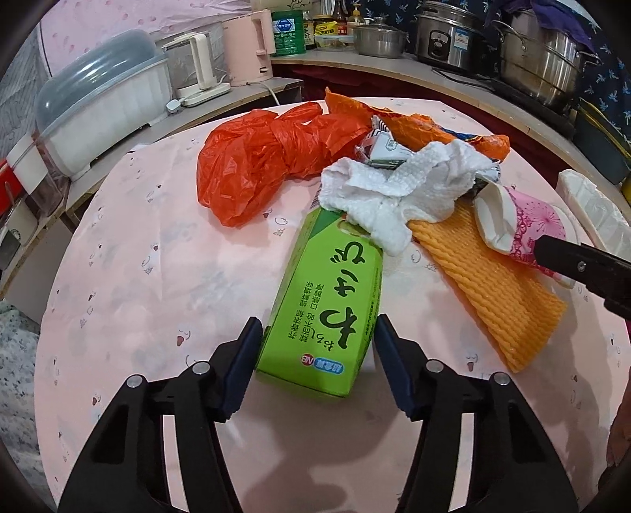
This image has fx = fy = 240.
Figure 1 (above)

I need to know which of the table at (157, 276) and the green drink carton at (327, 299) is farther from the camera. table
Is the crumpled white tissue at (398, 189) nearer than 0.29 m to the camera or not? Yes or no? yes
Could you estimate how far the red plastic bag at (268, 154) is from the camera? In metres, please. 0.169
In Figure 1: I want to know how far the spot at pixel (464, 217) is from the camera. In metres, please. 0.163
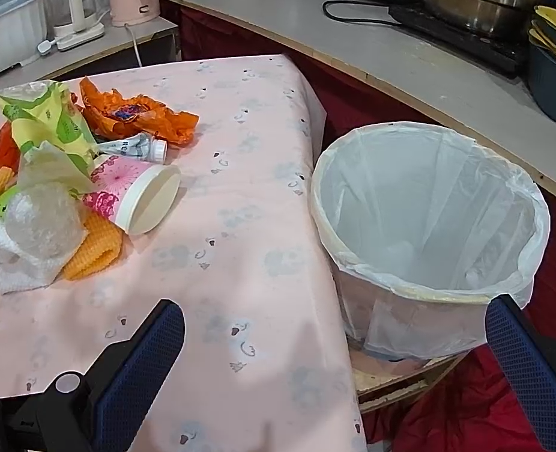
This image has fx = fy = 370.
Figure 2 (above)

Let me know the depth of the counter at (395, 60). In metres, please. 0.524
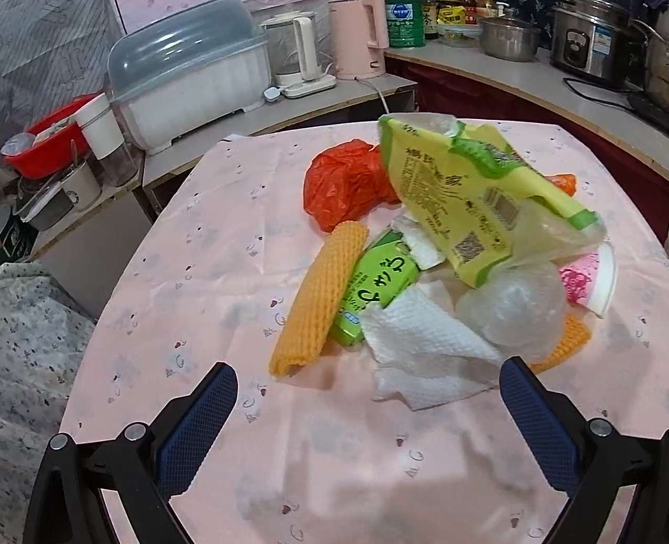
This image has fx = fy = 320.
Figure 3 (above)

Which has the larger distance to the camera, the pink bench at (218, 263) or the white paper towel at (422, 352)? pink bench
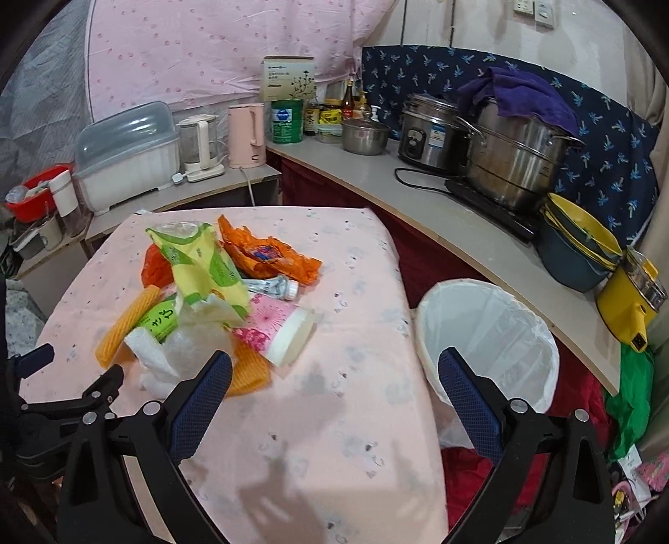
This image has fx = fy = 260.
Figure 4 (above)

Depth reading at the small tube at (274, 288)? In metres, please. 0.327
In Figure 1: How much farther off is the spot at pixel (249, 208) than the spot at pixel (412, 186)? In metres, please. 0.025
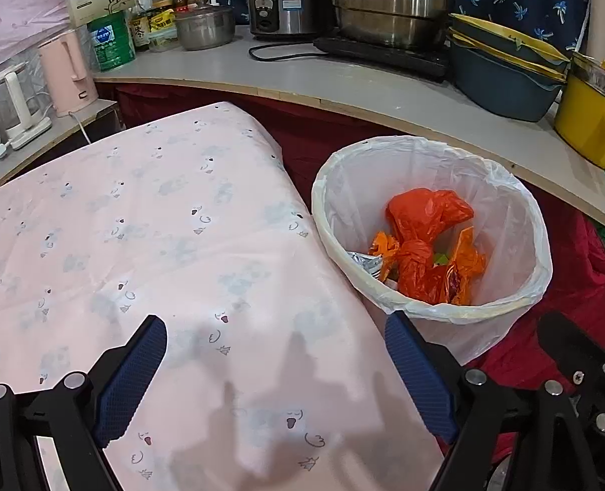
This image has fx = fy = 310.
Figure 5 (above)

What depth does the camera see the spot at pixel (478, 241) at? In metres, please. 0.349
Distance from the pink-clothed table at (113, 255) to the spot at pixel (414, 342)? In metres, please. 0.274
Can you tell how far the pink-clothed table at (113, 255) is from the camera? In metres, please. 0.257
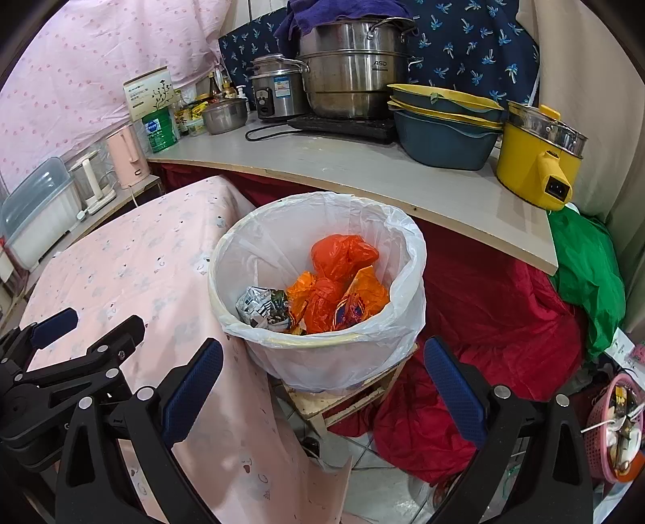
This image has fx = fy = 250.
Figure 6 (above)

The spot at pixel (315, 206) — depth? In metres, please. 0.371
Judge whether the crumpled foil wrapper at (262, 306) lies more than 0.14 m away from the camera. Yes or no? yes
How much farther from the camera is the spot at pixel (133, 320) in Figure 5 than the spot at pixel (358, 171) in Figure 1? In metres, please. 0.056
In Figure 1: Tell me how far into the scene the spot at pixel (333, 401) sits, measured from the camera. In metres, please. 0.109
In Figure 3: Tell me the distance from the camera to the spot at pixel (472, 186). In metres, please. 0.185
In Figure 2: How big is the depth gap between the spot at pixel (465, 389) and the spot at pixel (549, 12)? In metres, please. 0.302
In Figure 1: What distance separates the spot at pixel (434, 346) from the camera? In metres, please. 0.122
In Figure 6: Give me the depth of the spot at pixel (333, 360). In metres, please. 0.231
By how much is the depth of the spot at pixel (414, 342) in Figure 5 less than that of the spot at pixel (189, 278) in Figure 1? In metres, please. 0.065
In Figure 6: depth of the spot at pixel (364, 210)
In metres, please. 0.347
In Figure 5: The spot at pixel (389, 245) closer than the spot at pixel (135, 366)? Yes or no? no
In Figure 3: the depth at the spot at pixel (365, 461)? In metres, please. 0.186
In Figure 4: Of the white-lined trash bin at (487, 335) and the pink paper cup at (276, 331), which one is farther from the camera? white-lined trash bin
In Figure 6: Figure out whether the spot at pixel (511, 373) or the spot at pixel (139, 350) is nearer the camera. spot at pixel (139, 350)
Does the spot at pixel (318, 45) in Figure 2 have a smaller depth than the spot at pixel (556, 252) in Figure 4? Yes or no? no
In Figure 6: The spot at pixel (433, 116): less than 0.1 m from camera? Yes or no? no
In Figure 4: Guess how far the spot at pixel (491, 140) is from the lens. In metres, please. 0.471
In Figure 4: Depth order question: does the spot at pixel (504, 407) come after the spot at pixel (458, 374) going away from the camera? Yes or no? no
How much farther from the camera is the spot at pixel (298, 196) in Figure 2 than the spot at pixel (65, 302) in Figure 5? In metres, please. 0.142
